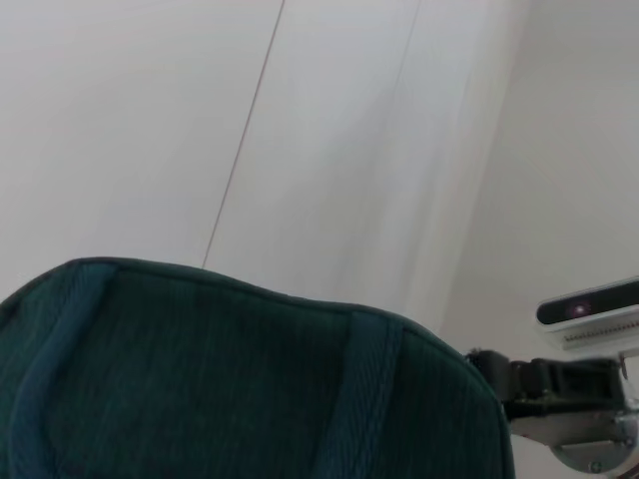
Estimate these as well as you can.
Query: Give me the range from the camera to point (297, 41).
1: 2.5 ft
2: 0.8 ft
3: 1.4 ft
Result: 1
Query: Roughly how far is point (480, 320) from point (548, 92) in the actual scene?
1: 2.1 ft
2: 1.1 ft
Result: 1
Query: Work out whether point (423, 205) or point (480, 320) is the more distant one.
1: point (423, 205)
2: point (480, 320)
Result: 2
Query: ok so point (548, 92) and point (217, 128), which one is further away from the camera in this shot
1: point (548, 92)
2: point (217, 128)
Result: 1
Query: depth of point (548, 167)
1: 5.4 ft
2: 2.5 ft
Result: 1
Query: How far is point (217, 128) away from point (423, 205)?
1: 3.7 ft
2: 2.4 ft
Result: 2
